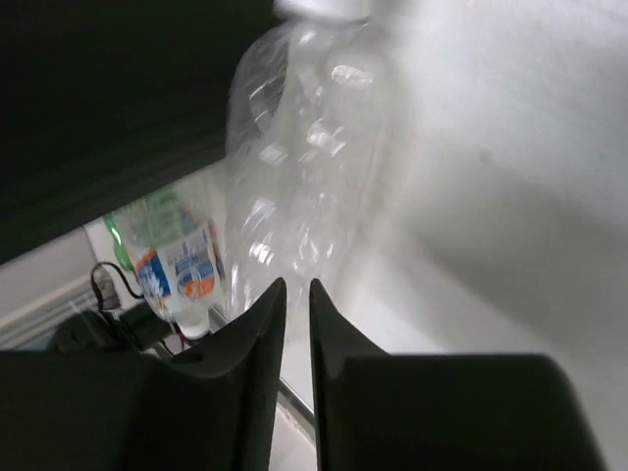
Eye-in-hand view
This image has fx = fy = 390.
depth at the surface at column 94, row 164 ... 0.148 m
lens-to-surface at column 306, row 146 distance ... 0.198 m
3D dist the surface at column 148, row 150 to the surface at column 306, row 146 ... 0.076 m
true distance the surface at column 94, row 164 to the surface at column 517, row 183 ... 0.164 m
the surface at column 65, row 82 depth value ... 0.122 m
